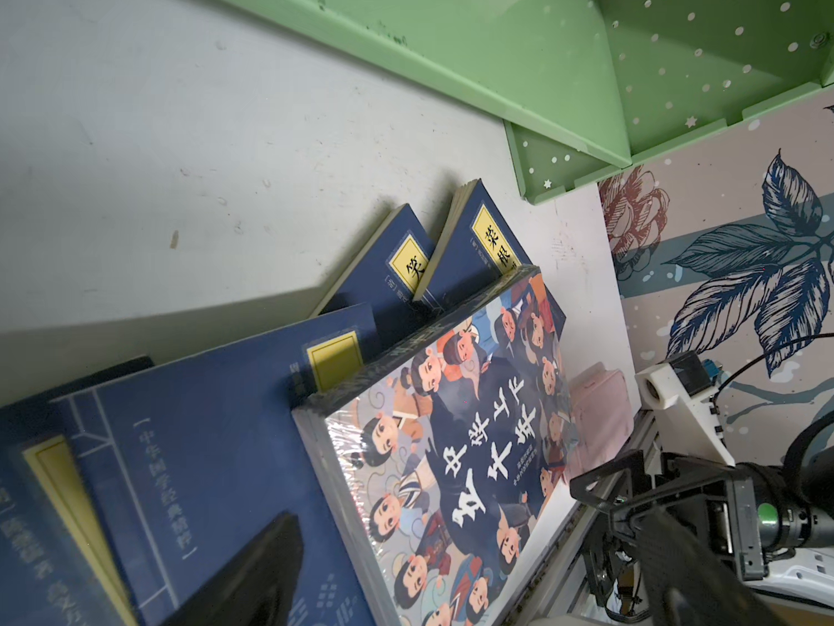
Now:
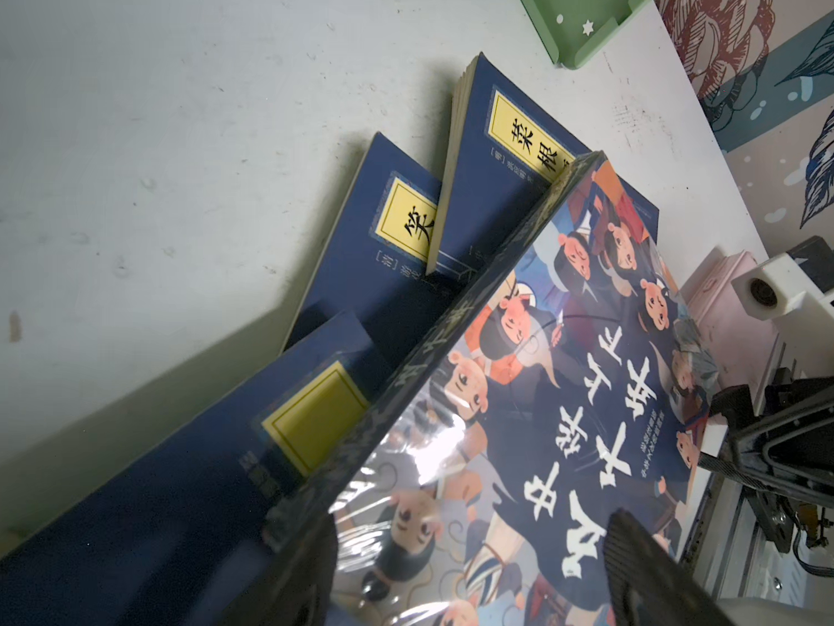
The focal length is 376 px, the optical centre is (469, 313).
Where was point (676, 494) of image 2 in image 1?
[532, 509]
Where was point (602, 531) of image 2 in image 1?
[481, 505]
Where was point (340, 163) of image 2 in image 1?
[375, 211]
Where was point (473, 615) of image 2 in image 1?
[398, 510]
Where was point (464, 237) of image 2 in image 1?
[442, 286]
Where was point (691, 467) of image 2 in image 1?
[546, 496]
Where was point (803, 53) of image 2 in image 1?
[679, 250]
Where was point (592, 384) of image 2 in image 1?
[498, 407]
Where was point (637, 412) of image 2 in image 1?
[520, 440]
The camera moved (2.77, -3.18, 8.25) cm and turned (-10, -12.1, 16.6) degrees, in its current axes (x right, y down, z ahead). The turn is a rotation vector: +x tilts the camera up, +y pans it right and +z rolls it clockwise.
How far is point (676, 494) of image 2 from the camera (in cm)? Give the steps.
Same point in image 1: (532, 509)
Lens distortion: small, but non-square pixels can throw off triangulation
Estimated depth ~ 21.0 cm
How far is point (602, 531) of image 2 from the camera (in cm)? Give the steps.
Same point in image 1: (481, 505)
Lens distortion: small, but non-square pixels can throw off triangulation
Estimated depth ~ 16.8 cm
